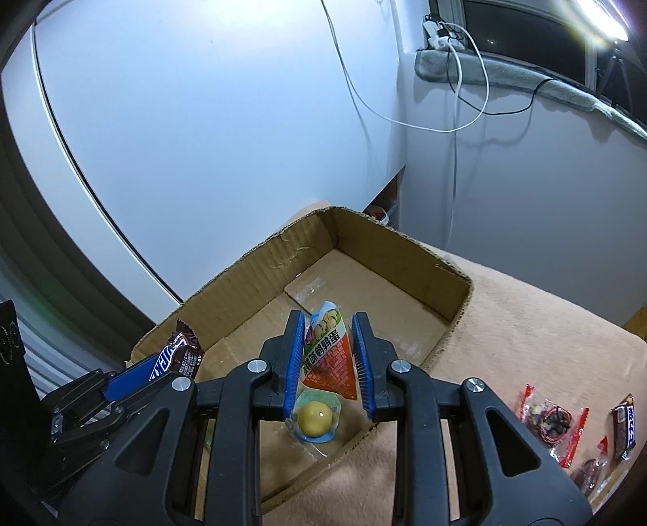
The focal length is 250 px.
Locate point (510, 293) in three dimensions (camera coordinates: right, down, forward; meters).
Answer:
(0.189, 0.038, 0.202)

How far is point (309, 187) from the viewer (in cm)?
37.4

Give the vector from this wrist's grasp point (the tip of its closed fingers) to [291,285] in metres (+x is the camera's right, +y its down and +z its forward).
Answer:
(-0.036, -0.006, 0.128)

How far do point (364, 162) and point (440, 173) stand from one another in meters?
0.25

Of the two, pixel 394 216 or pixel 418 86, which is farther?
pixel 394 216

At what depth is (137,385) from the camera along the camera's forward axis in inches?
4.60

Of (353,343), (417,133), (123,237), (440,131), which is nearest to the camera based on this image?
(353,343)

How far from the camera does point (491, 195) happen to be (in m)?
0.52

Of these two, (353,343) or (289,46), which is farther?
(289,46)

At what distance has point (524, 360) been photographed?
0.509 feet

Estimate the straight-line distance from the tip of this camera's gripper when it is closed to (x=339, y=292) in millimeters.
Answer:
114

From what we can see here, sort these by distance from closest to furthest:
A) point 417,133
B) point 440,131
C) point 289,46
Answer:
point 289,46 → point 440,131 → point 417,133

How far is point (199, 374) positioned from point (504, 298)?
0.31 m

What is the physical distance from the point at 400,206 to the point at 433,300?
0.60m

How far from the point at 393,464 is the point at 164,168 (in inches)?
12.58

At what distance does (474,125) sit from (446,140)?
0.286ft

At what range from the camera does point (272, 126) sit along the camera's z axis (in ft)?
0.90

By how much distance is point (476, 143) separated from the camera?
0.46 meters

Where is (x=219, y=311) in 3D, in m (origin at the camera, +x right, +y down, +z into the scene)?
(-0.100, 0.052, 0.218)

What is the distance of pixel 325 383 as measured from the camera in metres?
0.10

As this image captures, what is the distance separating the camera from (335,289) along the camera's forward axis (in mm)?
246

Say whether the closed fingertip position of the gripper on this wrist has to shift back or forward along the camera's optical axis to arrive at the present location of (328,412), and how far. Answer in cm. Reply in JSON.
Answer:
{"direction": "forward", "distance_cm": 2.8}

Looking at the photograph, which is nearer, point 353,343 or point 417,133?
point 353,343

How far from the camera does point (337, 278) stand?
0.838 ft

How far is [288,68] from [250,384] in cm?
33.4

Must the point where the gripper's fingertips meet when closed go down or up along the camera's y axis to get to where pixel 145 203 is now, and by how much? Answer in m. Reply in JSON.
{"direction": "up", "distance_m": 0.087}

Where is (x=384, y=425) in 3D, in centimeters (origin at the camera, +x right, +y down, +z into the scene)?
(4.6, 13.0, 15.5)
